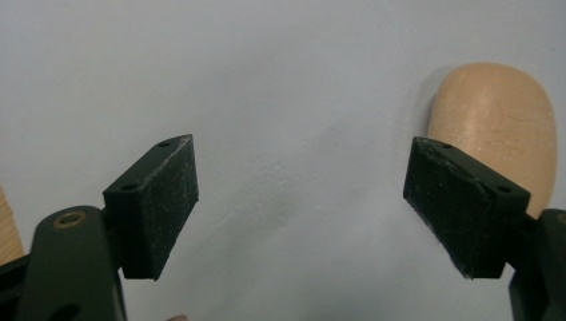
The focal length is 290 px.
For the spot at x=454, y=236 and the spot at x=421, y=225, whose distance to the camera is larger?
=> the spot at x=421, y=225
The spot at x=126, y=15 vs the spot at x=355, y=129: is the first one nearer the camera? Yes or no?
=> no
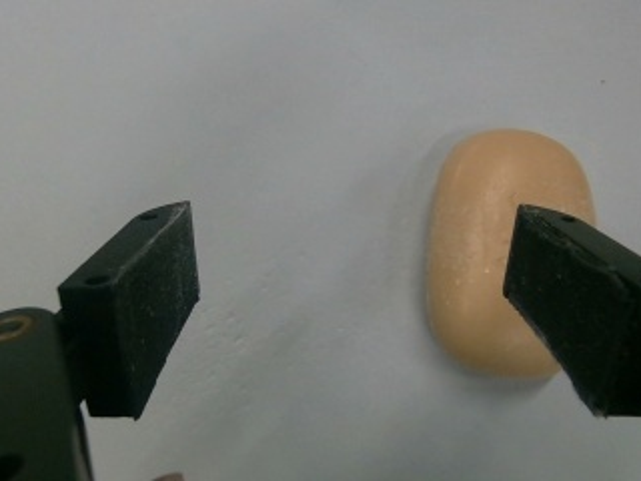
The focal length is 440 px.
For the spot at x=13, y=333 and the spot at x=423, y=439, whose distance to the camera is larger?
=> the spot at x=423, y=439
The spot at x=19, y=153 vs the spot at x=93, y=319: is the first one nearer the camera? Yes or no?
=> no
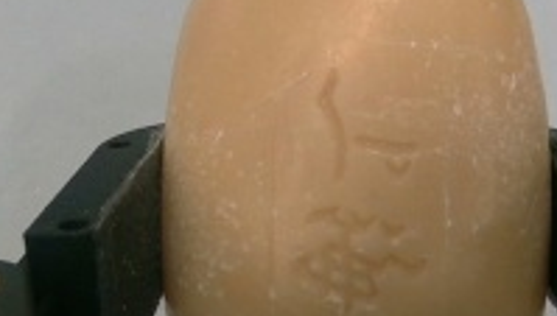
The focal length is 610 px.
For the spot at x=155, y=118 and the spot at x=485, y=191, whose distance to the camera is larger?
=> the spot at x=155, y=118
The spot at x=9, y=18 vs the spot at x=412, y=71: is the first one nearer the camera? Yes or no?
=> no
